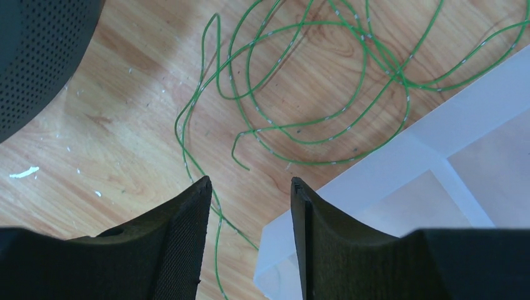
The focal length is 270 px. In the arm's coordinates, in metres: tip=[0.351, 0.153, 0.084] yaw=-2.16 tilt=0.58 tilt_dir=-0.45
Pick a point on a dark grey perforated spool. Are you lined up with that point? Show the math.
Dark grey perforated spool: at (47, 26)
Where the gripper would land: (263, 147)
Offset right in the picture ≈ -0.127 m
Offset up in the picture ≈ 0.086 m
Picture right, in the arm's axes = (cos(yaw), sin(yaw)) = (cos(-2.16), sin(-2.16)) = (-0.556, -0.831)
Picture up, in the arm's axes = (-sin(yaw), cos(yaw)) = (0.831, -0.556)
Move = offset right × picture right + offset up × picture up = -0.127 × (-0.556, -0.831) + 0.086 × (0.831, -0.556) = (0.142, 0.058) m
Target = tip + move = (0.351, 0.153) + (0.142, 0.058) = (0.493, 0.211) m
Length of the move = √(0.142² + 0.058²) = 0.153 m
Lined up (within 0.02 m)? 0.153 ≥ 0.02, so no
